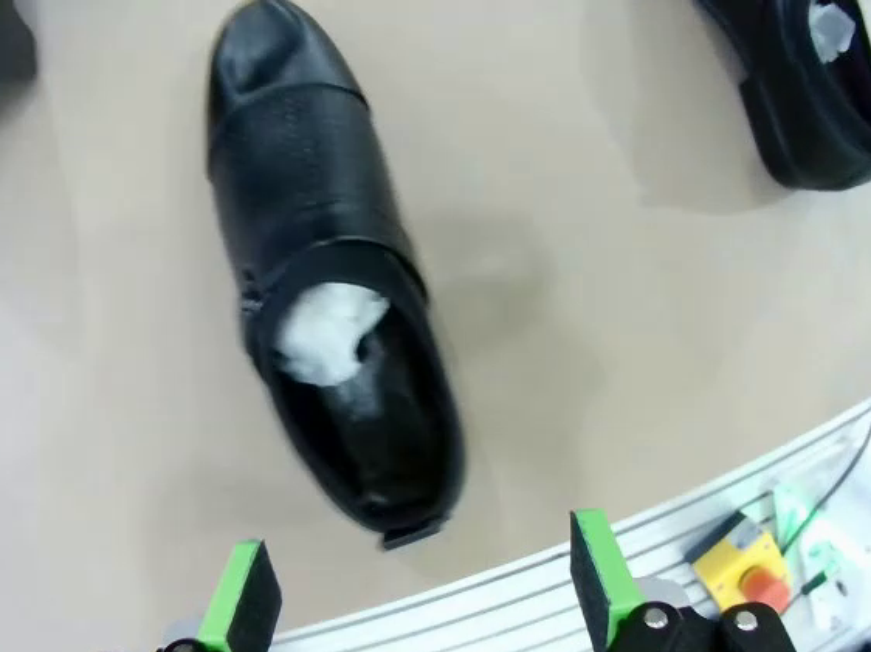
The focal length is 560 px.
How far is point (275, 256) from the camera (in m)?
0.211
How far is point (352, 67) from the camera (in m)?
0.269
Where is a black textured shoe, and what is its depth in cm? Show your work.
Location: (307, 209)
Opposite edges: (242, 295), (411, 251)
Span in the image = √((411 − 242)² + (295 − 251)²) = 175 px
Actual span ≈ 7.1 cm
Distance from the camera = focal length × actual span / span in the image = 560 × 7.1 / 175 = 22.7 cm
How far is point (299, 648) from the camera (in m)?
0.484
